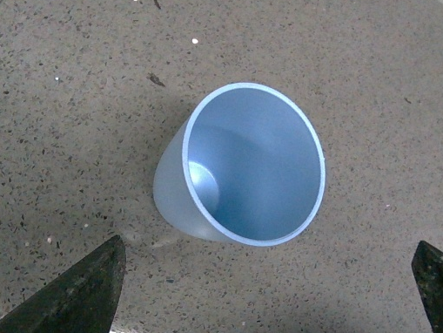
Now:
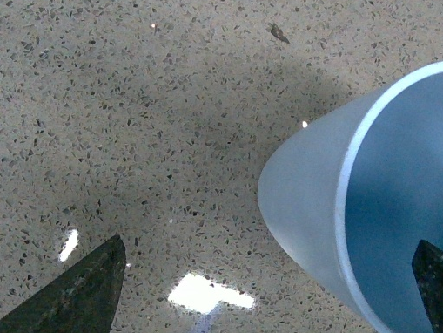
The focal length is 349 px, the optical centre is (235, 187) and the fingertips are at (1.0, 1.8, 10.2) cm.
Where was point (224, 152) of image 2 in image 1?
[124, 168]
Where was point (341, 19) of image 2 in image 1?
[201, 68]
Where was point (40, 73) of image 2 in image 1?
out of view
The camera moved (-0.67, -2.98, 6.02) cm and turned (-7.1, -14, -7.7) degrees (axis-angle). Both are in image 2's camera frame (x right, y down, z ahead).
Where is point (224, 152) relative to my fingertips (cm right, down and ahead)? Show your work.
Match in image 1: (124, 168)
Lens distortion: small
Without the rotation = (124, 168) rotated by (7.1, 14, 7.7) degrees = (218, 117)
Disparity in y = 117 − 152 = -35 px
Pixels from centre = 117 − 187 = -70 px
Depth = (focal length × move down − pixels from centre × move ahead) ÷ disparity = (349 × (-2.98) − (-70) × 6.02) ÷ (-35) = (-1040.02 − (-421.4)) ÷ (-35) = -618.62 ÷ (-35) = 17.7 cm
Right of the camera = (x − centre x) × depth ÷ focal length = (224 − 235) × 17.7 ÷ 349 = -0.6 cm
Down from the camera = (y − centre y) × depth ÷ focal length = (152 − 187) × 17.7 ÷ 349 = -1.8 cm
Offset = (right, down, depth) − fingertips = (-0.6, -1.8, 17.7) − (1.0, 1.8, 10.2) = (-1.6, -3.6, 7.5) cm
Between the fingers? no
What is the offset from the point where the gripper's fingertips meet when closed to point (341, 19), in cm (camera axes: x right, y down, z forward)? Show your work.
Match in image 1: (201, 68)
Lens distortion: small
Without the rotation = (201, 68) rotated by (7.1, 14, 7.7) degrees = (308, 18)
Disparity in x = 308 − 341 = -33 px
Pixels from centre = 308 − 235 = 73 px
Depth = (focal length × move right − pixels from centre × move ahead) ÷ disparity = (349 × (-0.67) − 73 × 6.02) ÷ (-33) = (-233.83 − 439.46) ÷ (-33) = -673.29 ÷ (-33) = 20.4 cm
Right of the camera = (x − centre x) × depth ÷ focal length = (341 − 235) × 20.4 ÷ 349 = 6.2 cm
Down from the camera = (y − centre y) × depth ÷ focal length = (19 − 187) × 20.4 ÷ 349 = -9.8 cm
Offset = (right, down, depth) − fingertips = (6.2, -9.8, 20.4) − (1.0, 1.8, 10.2) = (5.2, -11.6, 10.2) cm
Between the fingers? no
